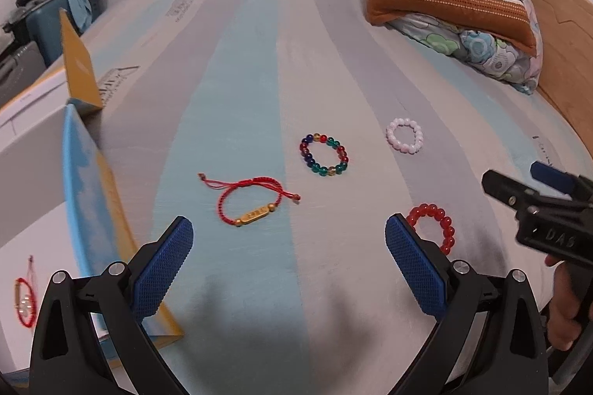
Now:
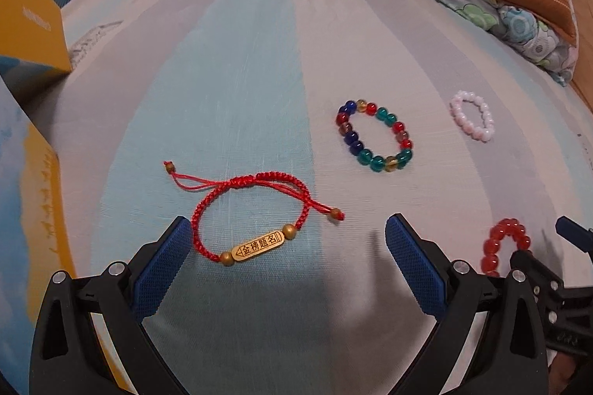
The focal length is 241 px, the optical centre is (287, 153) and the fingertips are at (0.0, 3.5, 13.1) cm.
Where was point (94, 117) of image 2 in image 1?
[139, 145]
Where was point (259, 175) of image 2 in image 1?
[254, 179]
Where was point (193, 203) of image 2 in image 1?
[218, 195]
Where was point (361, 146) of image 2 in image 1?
[313, 161]
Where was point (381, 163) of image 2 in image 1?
[325, 171]
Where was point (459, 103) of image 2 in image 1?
[392, 128]
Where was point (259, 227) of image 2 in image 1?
[255, 206]
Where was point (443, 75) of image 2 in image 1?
[386, 107]
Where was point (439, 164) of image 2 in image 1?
[369, 170]
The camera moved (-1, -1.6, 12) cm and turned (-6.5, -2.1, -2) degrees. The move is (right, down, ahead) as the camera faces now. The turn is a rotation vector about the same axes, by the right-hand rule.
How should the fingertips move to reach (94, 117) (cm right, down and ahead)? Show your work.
Match in image 1: (139, 145)
Lens distortion: too large to triangulate
Depth ≈ 17.4 cm
Right of the camera ≈ -18.7 cm
Down from the camera ≈ -3.5 cm
From the fingertips = (right, down, depth) − fingertips = (-18.7, -3.5, 17.4) − (0.0, 3.5, 13.1) = (-18.7, -7.0, 4.3) cm
Between the fingers? no
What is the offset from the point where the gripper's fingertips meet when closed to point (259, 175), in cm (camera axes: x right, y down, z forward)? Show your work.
Match in image 1: (254, 179)
Lens distortion: small
Without the rotation = (254, 179) rotated by (6.5, 2.1, 2) degrees = (263, 151)
Disparity in y = 151 − 175 = -24 px
Pixels from centre = 151 − 153 = -2 px
Depth = (focal length × move down − pixels from centre × move ahead) / disparity = (241 × (-1.6) − (-2) × 12) / (-24) = (-385.6 − (-24)) / (-24) = -361.6 / (-24) = 15.1 cm
Right of the camera = (x − centre x) × depth / focal length = (259 − 287) × 15.1 / 241 = -1.8 cm
Down from the camera = (y − centre y) × depth / focal length = (175 − 153) × 15.1 / 241 = 1.4 cm
From the fingertips = (right, down, depth) − fingertips = (-1.8, 1.4, 15.1) − (0.0, 3.5, 13.1) = (-1.8, -2.1, 2.0) cm
Between the fingers? no
